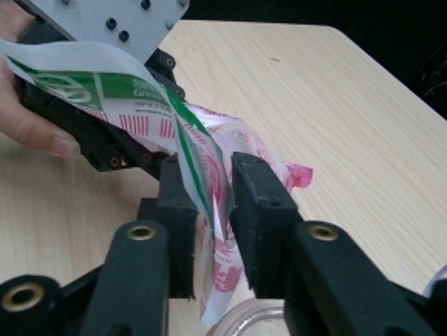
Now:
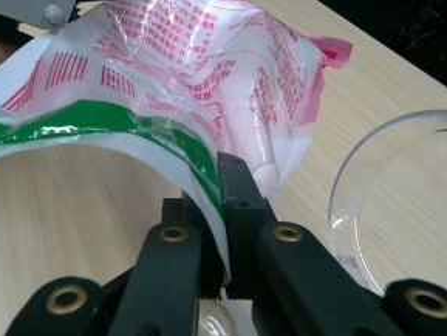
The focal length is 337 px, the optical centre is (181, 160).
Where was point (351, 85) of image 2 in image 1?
[389, 135]
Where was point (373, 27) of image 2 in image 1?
[395, 68]
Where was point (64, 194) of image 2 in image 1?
[96, 218]
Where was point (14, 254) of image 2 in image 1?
hidden
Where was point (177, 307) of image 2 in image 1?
on the gripper
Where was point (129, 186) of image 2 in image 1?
hidden
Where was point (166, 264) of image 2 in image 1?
on the gripper
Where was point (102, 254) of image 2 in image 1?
hidden
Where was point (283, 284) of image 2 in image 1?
on the gripper
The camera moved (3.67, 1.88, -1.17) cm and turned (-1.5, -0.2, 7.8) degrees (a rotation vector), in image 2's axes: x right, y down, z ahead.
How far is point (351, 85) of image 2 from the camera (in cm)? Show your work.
Same point in image 1: (389, 135)
Lens distortion: small
Without the rotation = (389, 135) rotated by (1.5, 0.2, -7.8) degrees = (385, 98)
Shift in x = 385 - 351 = 34 px
Pixels from centre = 385 - 181 = 204 px
Depth = (focal length · move right - pixels from centre · move ahead) / shift = (337 · 3.67 - 204 · (-1.17)) / 34 = (1236.79 - (-238.68)) / 34 = 1475.47 / 34 = 43.4 cm
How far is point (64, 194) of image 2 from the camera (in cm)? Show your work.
Same point in image 1: (96, 218)
Lens distortion: small
Without the rotation = (96, 218) rotated by (1.5, 0.2, -7.8) degrees = (106, 220)
Shift in x = 106 - 64 = 42 px
Pixels from centre = 106 - 181 = -75 px
Depth = (focal length · move right - pixels from centre · move ahead) / shift = (337 · 3.67 - (-75) · (-1.17)) / 42 = (1236.79 - 87.75) / 42 = 1149.04 / 42 = 27.4 cm
